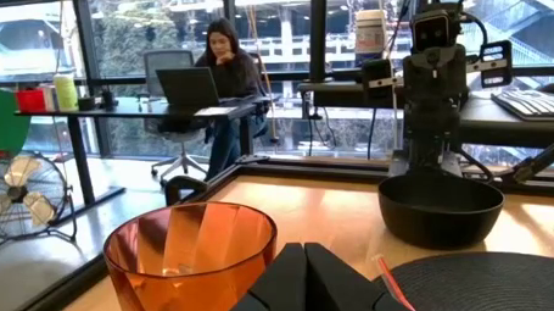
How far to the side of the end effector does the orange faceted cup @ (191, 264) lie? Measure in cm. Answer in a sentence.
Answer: The lateral offset of the orange faceted cup @ (191, 264) from the gripper fingertips is 4.5 cm left.
